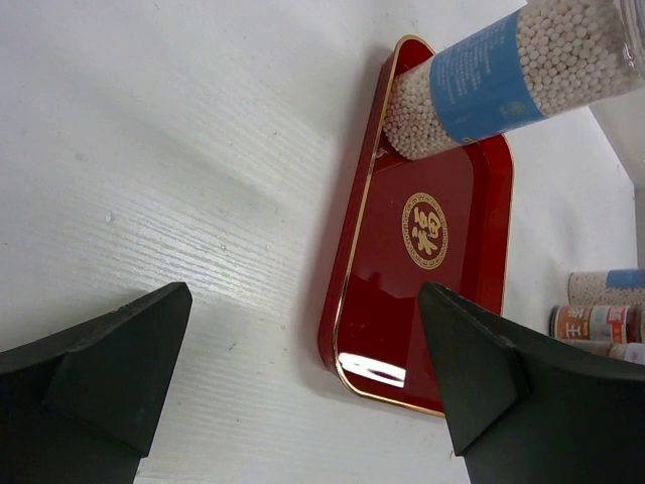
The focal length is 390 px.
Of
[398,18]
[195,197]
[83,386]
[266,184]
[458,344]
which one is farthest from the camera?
[398,18]

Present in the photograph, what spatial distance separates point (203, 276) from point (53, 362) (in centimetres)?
9.8

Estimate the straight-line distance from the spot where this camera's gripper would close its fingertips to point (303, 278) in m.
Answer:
0.060

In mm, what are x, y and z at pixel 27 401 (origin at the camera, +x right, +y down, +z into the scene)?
(-51, 27, 69)

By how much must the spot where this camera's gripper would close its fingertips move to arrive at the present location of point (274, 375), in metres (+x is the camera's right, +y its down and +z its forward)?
(-0.015, 0.045, 0.041)

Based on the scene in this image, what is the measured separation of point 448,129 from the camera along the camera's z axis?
23.3 cm

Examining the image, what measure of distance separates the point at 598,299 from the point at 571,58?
1.154ft

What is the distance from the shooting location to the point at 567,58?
179mm

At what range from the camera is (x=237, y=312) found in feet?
0.597

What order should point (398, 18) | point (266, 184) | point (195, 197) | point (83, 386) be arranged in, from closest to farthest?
1. point (83, 386)
2. point (195, 197)
3. point (266, 184)
4. point (398, 18)

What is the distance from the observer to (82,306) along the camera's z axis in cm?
14.3

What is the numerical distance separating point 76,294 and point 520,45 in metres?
0.225

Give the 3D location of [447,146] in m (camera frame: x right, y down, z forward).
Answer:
(0.085, -0.064, 0.250)

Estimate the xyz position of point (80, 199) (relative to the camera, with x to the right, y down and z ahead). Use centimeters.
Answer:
(-8.8, -1.8, 14.6)

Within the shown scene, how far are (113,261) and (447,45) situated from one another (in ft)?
1.068

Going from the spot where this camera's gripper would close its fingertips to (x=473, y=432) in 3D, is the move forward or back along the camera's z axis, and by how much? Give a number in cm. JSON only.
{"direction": "back", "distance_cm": 5.0}

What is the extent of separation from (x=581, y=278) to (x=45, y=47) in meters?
0.527

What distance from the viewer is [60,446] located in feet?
0.257

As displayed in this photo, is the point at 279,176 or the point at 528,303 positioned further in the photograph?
the point at 528,303

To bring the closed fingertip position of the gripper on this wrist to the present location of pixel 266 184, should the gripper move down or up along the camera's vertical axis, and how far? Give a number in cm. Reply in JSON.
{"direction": "up", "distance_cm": 4.9}

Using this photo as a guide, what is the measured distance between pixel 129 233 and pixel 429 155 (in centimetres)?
19.9

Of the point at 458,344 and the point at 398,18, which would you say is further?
the point at 398,18

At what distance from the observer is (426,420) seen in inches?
10.30

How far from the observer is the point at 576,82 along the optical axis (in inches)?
7.19

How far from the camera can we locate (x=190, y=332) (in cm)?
16.7

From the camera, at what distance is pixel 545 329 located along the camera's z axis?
0.405 metres

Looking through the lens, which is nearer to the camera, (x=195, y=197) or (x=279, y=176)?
(x=195, y=197)
